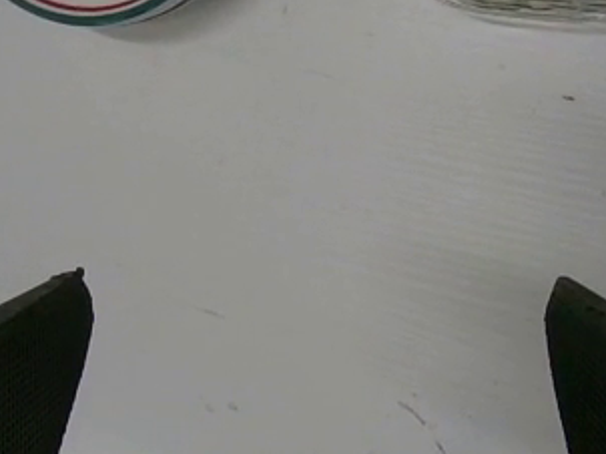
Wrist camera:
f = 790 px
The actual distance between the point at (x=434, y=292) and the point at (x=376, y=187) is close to 5.2 cm.
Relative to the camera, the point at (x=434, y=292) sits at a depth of 34.2 cm.
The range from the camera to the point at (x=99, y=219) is 42.8 cm.
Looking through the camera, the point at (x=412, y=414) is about 36.6 cm away.
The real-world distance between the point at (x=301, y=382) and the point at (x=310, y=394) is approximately 0.7 cm.
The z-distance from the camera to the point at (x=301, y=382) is 39.2 cm.
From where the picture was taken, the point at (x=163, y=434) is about 45.0 cm away.
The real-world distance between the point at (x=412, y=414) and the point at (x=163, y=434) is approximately 15.7 cm.
